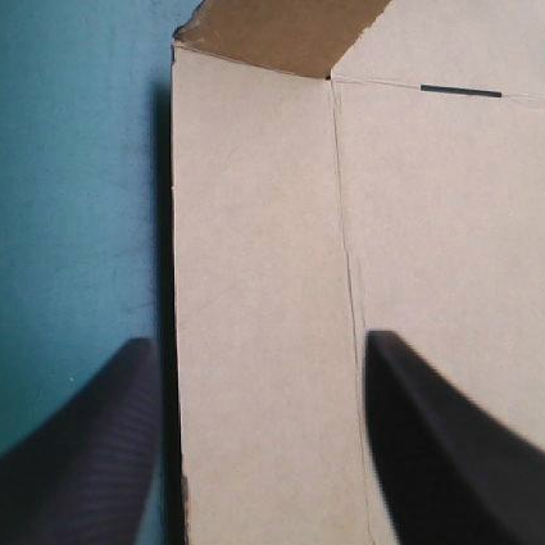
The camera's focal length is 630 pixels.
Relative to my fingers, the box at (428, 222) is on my right.
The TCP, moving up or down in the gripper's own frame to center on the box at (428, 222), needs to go 0.06 meters down.
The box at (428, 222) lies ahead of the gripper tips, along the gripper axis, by 0.24 meters.
